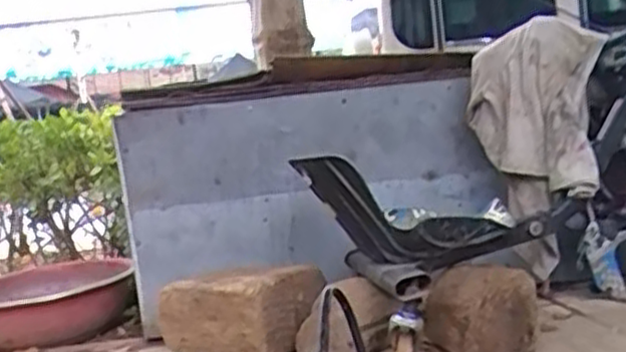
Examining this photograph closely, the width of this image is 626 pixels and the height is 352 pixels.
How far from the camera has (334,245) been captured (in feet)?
4.740

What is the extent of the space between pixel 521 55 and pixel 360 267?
1.610 feet

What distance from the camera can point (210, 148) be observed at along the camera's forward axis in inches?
57.97

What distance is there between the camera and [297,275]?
48.95 inches

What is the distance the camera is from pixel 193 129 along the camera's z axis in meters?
1.466

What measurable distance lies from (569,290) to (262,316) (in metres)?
0.640

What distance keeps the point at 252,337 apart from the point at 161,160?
0.439 m

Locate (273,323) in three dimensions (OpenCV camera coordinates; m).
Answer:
(-0.063, 0.233, 1.174)

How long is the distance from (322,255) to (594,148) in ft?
1.764

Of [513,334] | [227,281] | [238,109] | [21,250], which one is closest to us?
[513,334]

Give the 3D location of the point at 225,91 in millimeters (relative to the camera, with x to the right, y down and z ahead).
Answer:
(-172, -165, 1459)

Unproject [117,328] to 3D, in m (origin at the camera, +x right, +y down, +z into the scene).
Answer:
(-0.406, 0.317, 1.539)

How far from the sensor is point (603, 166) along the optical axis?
1.345 m

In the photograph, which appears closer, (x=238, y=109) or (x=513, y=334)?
(x=513, y=334)

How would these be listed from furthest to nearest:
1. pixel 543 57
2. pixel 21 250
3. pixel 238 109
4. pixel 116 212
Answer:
1. pixel 21 250
2. pixel 116 212
3. pixel 238 109
4. pixel 543 57

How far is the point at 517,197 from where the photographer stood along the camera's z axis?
4.564 feet

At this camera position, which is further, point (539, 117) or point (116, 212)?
point (116, 212)

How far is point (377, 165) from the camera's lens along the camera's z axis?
1.493 m

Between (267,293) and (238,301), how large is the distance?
48 millimetres

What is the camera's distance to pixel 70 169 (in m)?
2.214

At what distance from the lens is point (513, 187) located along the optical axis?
4.564 ft

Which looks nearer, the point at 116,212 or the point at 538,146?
the point at 538,146

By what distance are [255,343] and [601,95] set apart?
80.7 cm
